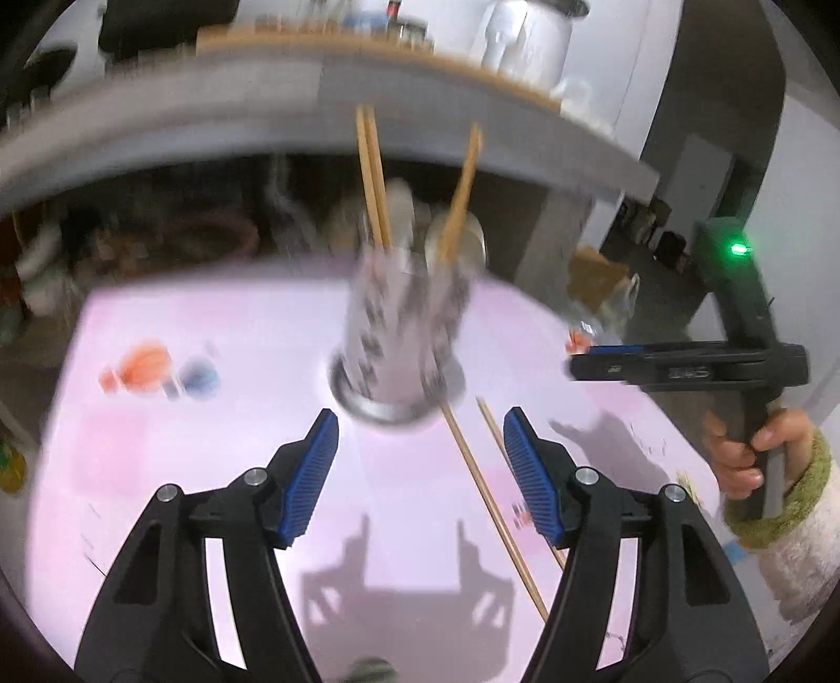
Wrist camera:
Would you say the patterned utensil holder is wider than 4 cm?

Yes.

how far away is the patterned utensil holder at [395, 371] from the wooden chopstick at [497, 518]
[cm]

15.6 cm.

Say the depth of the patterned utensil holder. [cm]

25.5 cm.

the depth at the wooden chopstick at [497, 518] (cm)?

24.0 cm.

